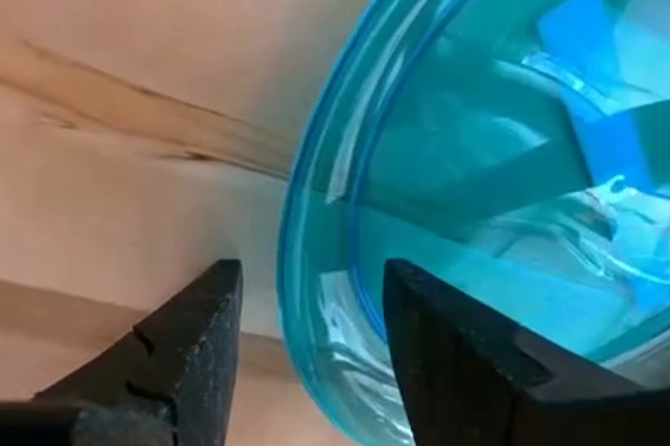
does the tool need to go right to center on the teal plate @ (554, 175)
Yes.

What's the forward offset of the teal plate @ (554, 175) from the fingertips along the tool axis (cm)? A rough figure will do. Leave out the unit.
3

